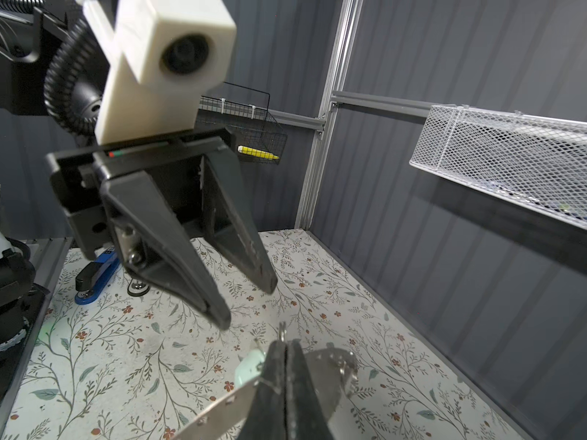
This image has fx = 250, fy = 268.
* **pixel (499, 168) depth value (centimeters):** 39.0
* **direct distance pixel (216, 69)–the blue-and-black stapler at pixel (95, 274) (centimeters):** 55.8
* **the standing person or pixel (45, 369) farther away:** Not found.
